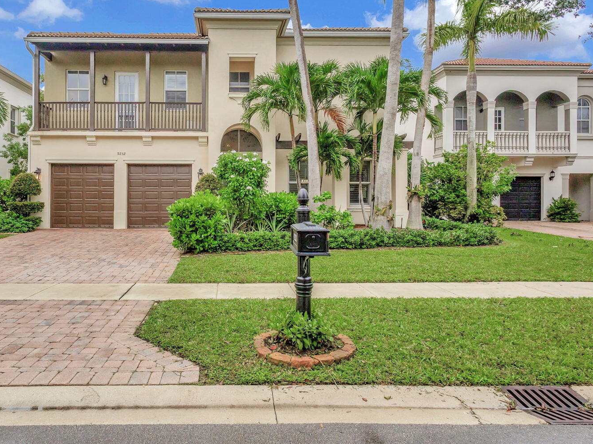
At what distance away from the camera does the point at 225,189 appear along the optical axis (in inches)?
433

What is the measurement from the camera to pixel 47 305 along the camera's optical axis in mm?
5356

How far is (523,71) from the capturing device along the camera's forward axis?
20714mm

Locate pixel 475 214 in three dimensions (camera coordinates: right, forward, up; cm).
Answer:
(617, 1538, 32)

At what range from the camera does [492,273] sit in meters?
8.22

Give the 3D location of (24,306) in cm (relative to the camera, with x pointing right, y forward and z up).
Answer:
(-389, 525, -122)

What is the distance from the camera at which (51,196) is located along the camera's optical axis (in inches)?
549

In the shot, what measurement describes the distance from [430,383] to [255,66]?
1357cm

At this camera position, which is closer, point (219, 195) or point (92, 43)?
point (219, 195)

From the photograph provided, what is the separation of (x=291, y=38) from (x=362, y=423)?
15429mm

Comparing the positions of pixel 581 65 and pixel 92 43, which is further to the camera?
pixel 581 65

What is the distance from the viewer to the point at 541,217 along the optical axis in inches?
869

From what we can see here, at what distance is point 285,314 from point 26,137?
869 inches

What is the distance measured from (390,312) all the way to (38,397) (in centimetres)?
414

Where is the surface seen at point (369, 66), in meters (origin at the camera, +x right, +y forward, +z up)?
(2.69, 15.80, 6.03)

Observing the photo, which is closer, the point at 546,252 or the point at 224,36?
the point at 546,252

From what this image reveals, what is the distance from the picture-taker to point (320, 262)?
28.9 feet

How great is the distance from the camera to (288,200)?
11536 millimetres

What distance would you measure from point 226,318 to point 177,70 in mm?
13573

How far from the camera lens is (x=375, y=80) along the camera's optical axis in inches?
469

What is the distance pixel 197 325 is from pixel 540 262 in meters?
7.90

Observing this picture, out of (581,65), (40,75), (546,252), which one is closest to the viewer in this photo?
(546,252)

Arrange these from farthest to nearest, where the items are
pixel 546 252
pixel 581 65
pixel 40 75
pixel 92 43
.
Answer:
pixel 581 65
pixel 40 75
pixel 92 43
pixel 546 252
